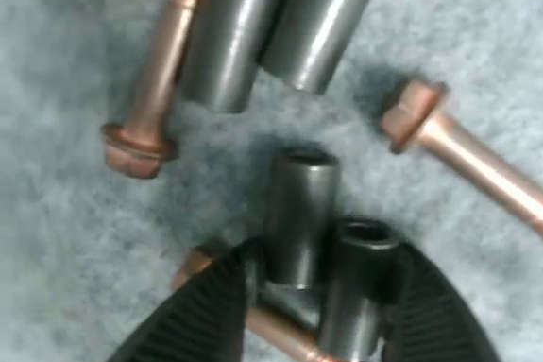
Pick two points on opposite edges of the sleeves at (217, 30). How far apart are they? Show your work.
Actual size ≈ 1.8 cm
Endpoints: (191, 21), (261, 46)
Size in the image = √((261 - 191)² + (46 - 21)²) = 74 px
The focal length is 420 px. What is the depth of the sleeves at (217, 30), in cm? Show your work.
Distance = focal length · actual size / size in the image = 420 · 1.8 / 74 = 10.2 cm
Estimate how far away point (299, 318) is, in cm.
12.8
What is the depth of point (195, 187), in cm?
12.1
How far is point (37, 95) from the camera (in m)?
0.118
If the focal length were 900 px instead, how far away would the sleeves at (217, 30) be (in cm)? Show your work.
Distance = focal length · actual size / size in the image = 900 · 1.8 / 74 = 21.9 cm
